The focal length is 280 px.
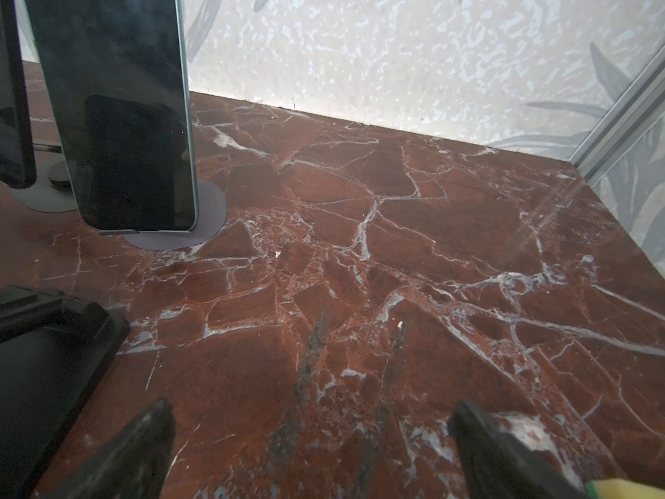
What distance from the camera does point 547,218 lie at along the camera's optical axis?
31.2cm

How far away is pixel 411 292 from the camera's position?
0.716ft

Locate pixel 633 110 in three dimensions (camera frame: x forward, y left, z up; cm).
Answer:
(37.1, -35.8, 15.5)

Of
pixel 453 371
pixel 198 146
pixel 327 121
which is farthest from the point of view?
pixel 327 121

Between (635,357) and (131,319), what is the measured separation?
34.4 cm

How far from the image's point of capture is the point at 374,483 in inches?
5.50

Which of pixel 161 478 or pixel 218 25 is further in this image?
pixel 218 25

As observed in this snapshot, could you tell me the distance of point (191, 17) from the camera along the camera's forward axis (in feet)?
1.153

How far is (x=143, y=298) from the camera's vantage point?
0.176 m

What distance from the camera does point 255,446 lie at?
0.139 meters

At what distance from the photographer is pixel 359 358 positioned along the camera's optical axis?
178 millimetres

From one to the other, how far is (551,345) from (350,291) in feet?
0.475

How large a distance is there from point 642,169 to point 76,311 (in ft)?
1.883

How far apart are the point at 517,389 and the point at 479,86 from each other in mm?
356

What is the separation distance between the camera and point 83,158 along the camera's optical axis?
151 mm

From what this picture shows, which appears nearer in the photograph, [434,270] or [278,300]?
[278,300]

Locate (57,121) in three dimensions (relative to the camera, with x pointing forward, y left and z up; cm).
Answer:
(14.2, 15.1, 6.6)

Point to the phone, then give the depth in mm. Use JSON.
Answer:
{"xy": [127, 129], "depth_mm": 150}
